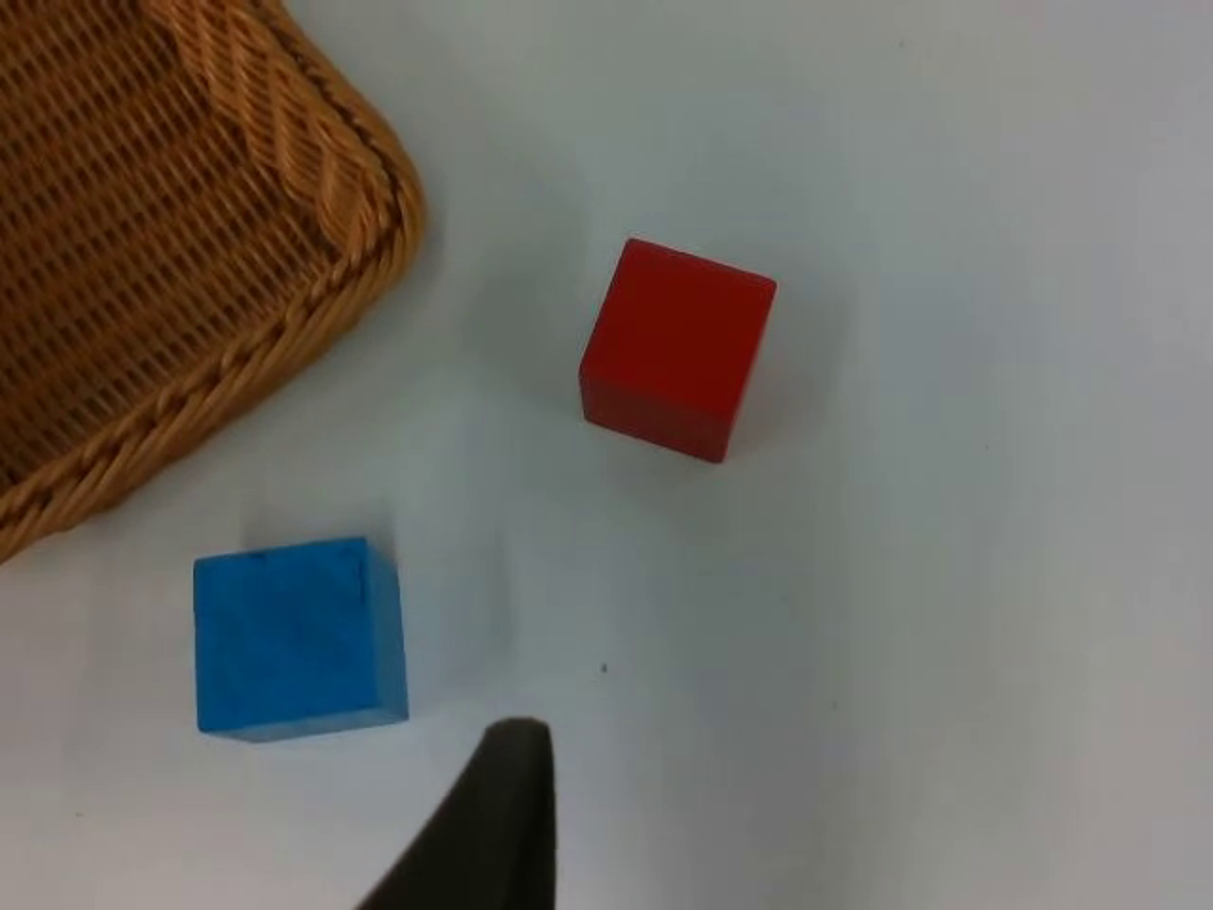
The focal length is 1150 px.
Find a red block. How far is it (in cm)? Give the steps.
Position in the image: (677, 347)
Edge pixels: (643, 441), (700, 259)
Span in the image = sqrt((700 - 643)^2 + (441 - 259)^2) = 191 px
Real span: about 6.4 cm
Depth = focal length * real span / span in the image = 1150 * 6.4 / 191 = 38.5 cm
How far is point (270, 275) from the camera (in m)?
0.399
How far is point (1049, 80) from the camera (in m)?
0.434
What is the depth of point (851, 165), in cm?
42.5
